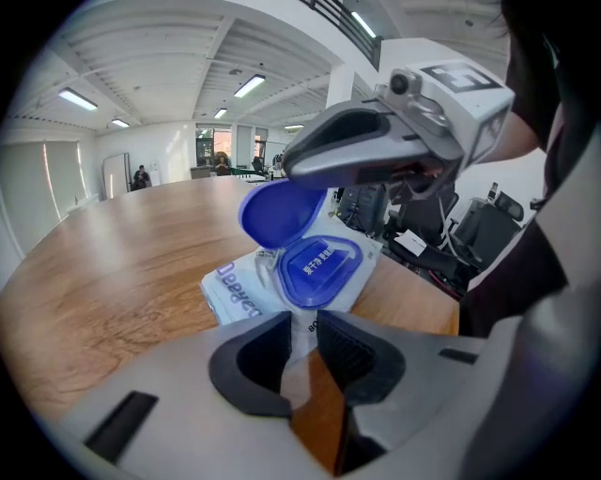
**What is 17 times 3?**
17 times 3 is 51.

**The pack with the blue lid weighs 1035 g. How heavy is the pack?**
1035 g

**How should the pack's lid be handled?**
gently, without bending the hinge

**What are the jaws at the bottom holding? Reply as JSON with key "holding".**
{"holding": null}

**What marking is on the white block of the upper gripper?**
a black-and-white square marker

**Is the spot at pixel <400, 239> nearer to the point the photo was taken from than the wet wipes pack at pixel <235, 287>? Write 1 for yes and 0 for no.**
0

